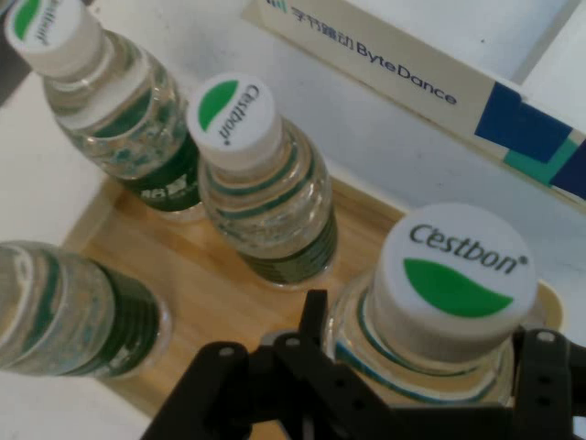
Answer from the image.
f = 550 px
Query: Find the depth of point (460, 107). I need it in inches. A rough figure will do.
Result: 13
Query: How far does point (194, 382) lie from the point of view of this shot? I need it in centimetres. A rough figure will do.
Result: 12
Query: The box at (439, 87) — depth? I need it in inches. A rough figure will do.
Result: 13
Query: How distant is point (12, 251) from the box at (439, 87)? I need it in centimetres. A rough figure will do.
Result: 25
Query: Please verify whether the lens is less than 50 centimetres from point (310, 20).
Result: Yes
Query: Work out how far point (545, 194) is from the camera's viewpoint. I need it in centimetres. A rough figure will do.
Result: 36
